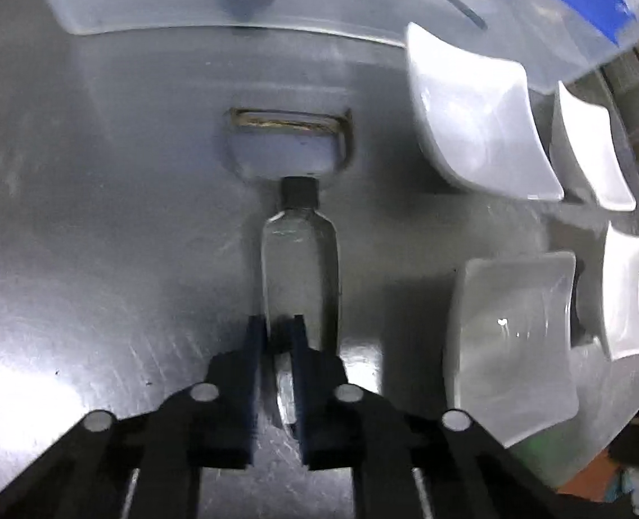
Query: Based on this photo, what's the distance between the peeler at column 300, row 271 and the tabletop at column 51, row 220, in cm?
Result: 12.5 centimeters
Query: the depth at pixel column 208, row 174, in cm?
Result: 15.6 centimeters
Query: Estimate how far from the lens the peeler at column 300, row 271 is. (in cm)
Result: 16.0 centimeters
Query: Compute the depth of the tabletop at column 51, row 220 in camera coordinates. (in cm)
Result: 12.9 centimeters
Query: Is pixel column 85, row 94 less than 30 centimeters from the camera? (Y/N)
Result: Y
